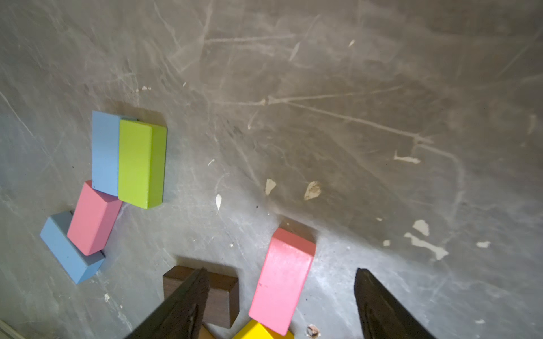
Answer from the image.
1. Estimate the left/right move needed to align the gripper with the teal rectangular block near (82, 265). Report lengths in cm. Digits only. Positive means right.
-18
2. Estimate the left/right move needed to align the gripper with the pink block near (99, 206). Report lengths in cm. Digits only. Use signs: + is right.
-15
3. How far forward until the jaws are level with the teal rectangular block near (82, 265)? Report lengths in cm. Digits only.
6
